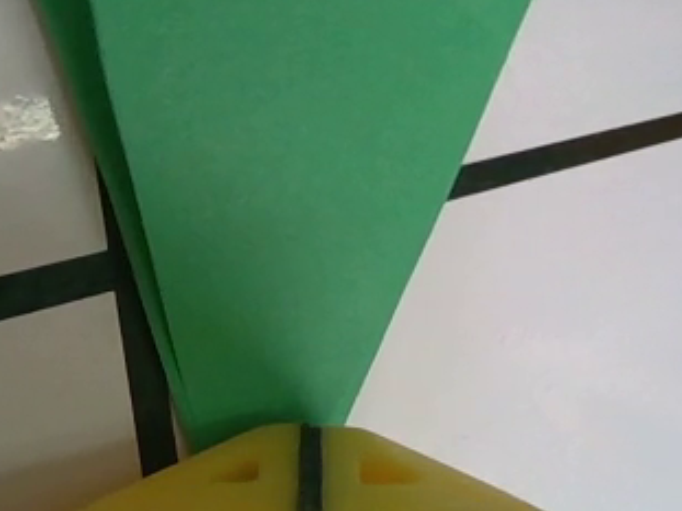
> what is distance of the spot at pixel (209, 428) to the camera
About 9.1 cm
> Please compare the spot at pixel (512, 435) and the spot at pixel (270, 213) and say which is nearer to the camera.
The spot at pixel (270, 213)
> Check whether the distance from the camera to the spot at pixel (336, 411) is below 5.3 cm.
Nope
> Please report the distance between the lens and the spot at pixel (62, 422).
About 8.2 cm
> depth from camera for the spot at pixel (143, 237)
About 8.4 cm
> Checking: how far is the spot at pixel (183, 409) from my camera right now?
About 9.0 cm
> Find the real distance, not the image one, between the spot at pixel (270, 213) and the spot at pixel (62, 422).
About 2.8 cm
